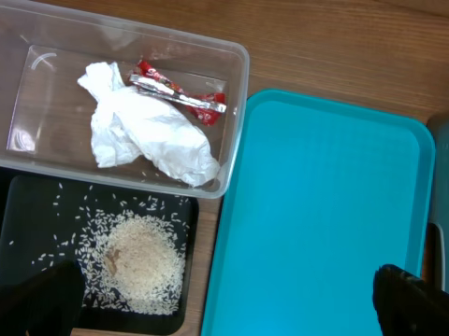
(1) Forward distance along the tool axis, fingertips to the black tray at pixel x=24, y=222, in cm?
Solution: 26.1 centimetres from the fingertips.
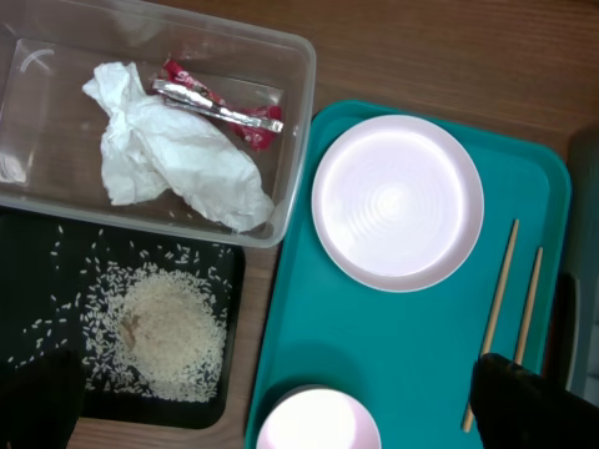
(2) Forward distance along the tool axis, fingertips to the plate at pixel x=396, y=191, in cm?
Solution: 34.5 centimetres from the fingertips.
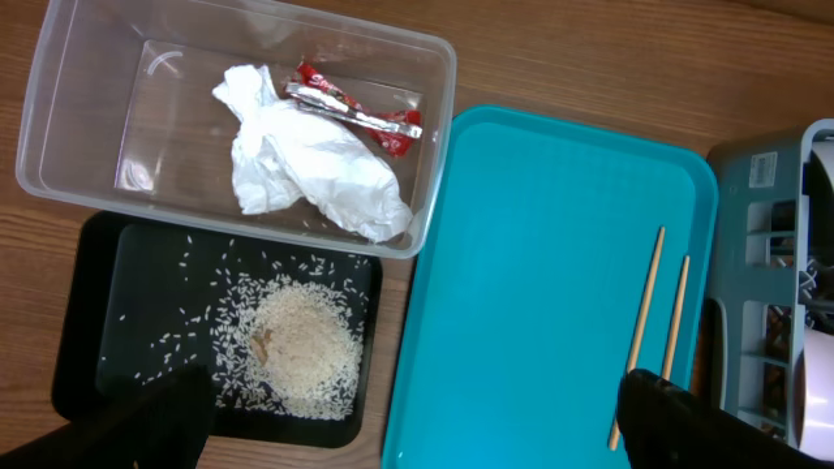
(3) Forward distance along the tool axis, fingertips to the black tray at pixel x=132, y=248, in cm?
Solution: 28.9 centimetres from the fingertips.
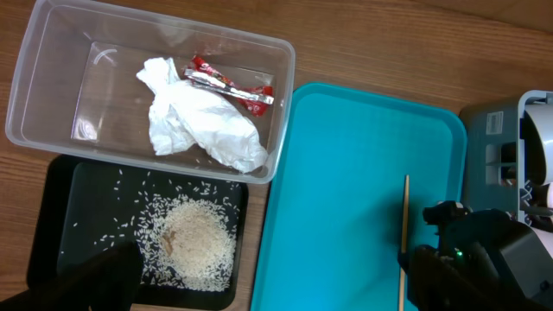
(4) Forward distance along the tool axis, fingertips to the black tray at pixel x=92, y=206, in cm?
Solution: 26.2 centimetres from the fingertips.
